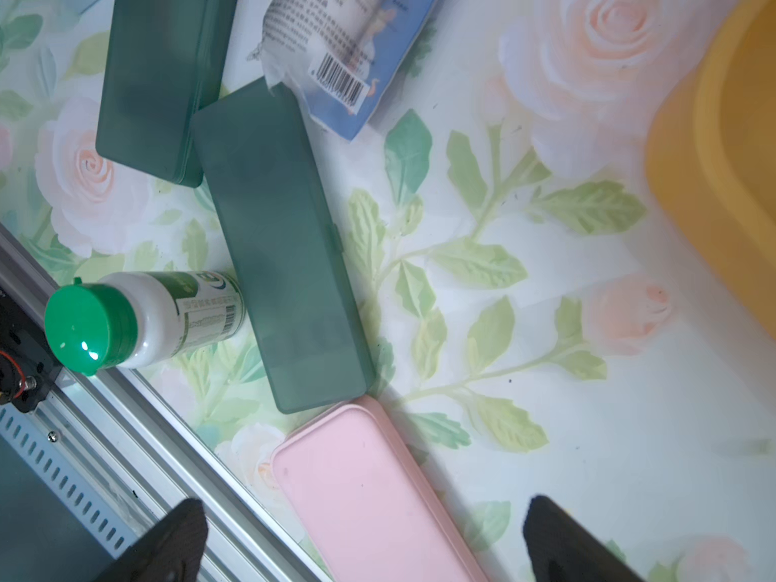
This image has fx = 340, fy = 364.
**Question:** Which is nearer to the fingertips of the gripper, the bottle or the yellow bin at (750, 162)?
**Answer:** The bottle

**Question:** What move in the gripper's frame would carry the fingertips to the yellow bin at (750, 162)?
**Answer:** 0.202 m right, 0.076 m up and 0.132 m forward

